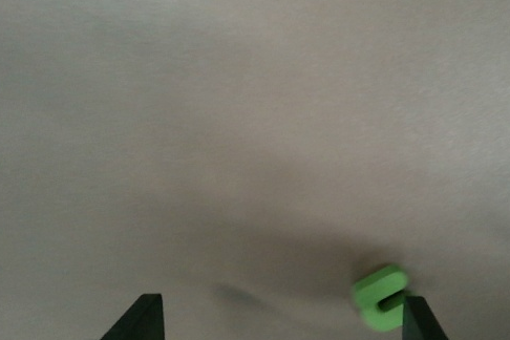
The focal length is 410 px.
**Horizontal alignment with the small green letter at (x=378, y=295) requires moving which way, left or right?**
right

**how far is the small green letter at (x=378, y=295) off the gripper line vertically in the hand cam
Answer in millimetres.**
8 up

